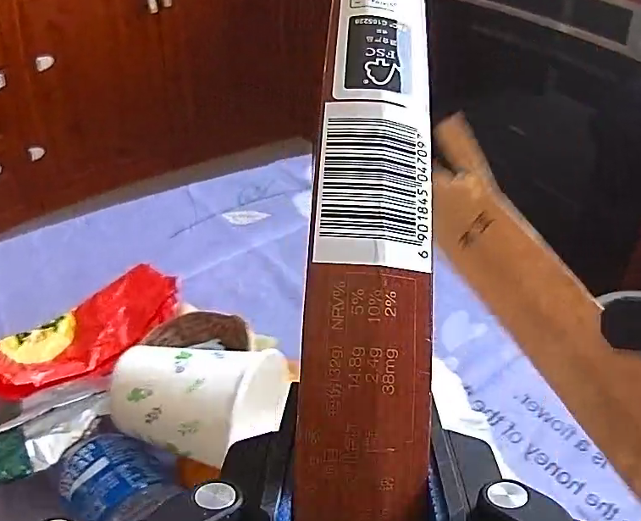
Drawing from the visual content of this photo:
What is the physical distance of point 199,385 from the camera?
0.24 metres

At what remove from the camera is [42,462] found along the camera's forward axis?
25.5cm

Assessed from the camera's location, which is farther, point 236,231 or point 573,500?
point 236,231

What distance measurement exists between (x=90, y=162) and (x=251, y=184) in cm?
91.9

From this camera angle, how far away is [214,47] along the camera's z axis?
133.1cm

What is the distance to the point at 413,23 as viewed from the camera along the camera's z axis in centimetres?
10.8

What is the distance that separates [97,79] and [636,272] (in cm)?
129.0

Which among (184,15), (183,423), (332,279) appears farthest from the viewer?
(184,15)

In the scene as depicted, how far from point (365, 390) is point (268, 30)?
1476mm

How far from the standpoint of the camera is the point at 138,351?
0.898 feet

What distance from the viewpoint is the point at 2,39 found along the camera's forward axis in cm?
100.0

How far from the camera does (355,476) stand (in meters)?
0.08

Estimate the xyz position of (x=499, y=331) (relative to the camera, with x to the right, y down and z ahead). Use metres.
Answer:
(0.145, 0.058, 0.404)

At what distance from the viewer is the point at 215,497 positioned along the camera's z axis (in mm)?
77

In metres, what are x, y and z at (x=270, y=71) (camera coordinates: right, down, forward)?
(-0.153, -0.558, 1.466)

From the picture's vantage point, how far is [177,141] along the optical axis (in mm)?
1428

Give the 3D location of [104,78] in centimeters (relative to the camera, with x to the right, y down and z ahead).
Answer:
(-56.5, -47.0, 121.1)

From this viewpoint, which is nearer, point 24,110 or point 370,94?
point 370,94

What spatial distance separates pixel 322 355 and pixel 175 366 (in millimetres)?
187

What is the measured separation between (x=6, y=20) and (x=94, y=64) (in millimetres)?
271

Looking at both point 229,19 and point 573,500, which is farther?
point 229,19

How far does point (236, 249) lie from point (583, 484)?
0.36m

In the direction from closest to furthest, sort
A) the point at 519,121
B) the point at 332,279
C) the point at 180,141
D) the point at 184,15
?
1. the point at 332,279
2. the point at 519,121
3. the point at 184,15
4. the point at 180,141
